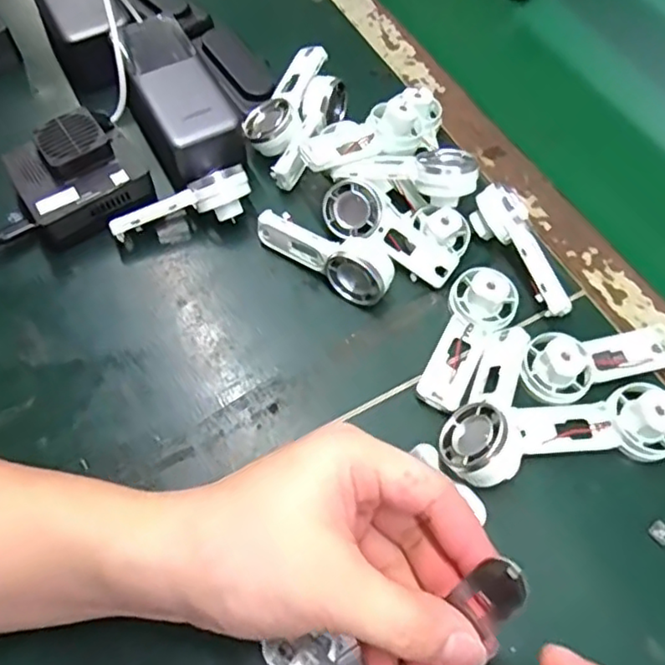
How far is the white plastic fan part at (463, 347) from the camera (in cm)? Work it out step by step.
Endpoints: (500, 272), (425, 404)
Real size ≈ 9.0 cm
Size in the image = √((500 − 425)² + (404 − 272)²) = 152 px
Focal length ≈ 620 px
Depth = focal length × real size / size in the image = 620 × 9.0 / 152 = 36.7 cm
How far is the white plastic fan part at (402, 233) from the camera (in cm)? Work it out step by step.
Endpoints: (327, 191), (461, 258)
Real size ≈ 9.8 cm
Size in the image = √((461 − 327)² + (258 − 191)²) = 150 px
Depth = focal length × real size / size in the image = 620 × 9.8 / 150 = 40.5 cm
